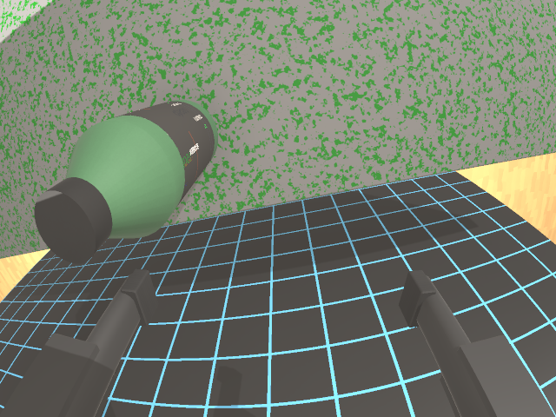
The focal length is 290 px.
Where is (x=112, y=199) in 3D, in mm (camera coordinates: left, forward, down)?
(63, 98, -3)

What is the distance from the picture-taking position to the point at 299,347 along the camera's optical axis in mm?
260

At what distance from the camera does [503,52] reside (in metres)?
0.178

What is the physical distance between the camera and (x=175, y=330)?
310 mm

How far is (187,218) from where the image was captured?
0.249 meters

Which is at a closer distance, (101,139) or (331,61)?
(101,139)

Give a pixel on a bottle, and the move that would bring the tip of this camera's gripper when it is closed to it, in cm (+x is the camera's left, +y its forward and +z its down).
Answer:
[126,177], offset (6.0, -0.5, -4.5)

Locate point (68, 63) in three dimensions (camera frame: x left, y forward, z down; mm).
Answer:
(184, 184, -127)

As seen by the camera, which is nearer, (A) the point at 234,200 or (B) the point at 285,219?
(A) the point at 234,200

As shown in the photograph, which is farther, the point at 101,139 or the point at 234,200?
the point at 234,200

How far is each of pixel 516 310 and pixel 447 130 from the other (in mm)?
199

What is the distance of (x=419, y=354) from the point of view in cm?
21.7

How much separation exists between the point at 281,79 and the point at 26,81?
24.8 centimetres

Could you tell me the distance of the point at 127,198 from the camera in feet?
0.341

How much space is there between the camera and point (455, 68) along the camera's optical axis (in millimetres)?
190

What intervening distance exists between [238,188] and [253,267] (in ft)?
0.624

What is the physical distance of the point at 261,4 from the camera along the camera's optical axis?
17.4 centimetres

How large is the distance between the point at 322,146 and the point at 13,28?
0.330 m
